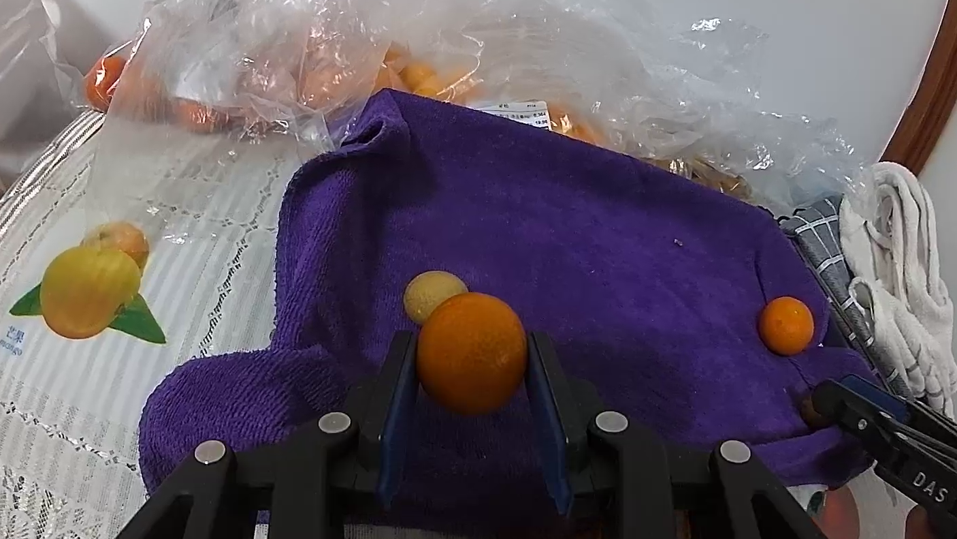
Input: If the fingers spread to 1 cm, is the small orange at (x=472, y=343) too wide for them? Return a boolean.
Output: true
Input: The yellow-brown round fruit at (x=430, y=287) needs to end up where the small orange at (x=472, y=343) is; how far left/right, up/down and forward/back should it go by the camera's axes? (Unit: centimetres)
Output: right: 1.5; down: 0.8; back: 4.9
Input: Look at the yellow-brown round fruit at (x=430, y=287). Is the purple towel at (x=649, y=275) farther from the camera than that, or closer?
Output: farther
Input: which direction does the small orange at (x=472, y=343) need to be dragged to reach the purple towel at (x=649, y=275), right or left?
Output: right
